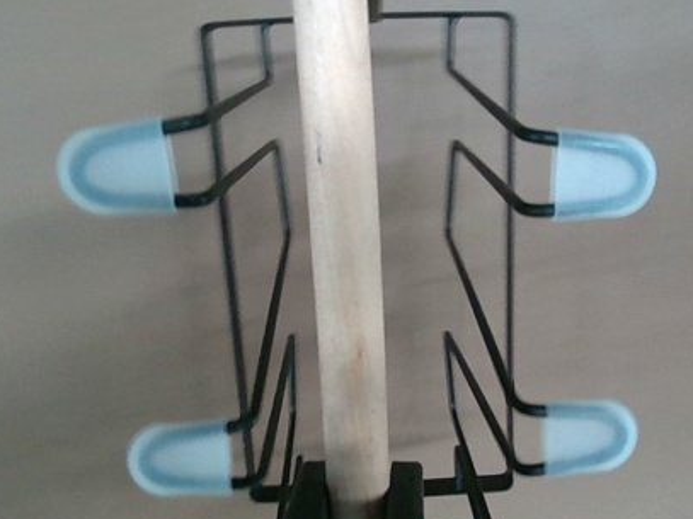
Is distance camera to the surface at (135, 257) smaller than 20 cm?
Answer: no
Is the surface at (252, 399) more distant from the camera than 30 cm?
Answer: yes
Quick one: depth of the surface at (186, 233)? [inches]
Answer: 15.1 in
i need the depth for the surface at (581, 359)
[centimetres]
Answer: 40.7 cm
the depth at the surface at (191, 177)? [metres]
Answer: 0.373 m
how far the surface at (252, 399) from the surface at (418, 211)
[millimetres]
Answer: 152 mm
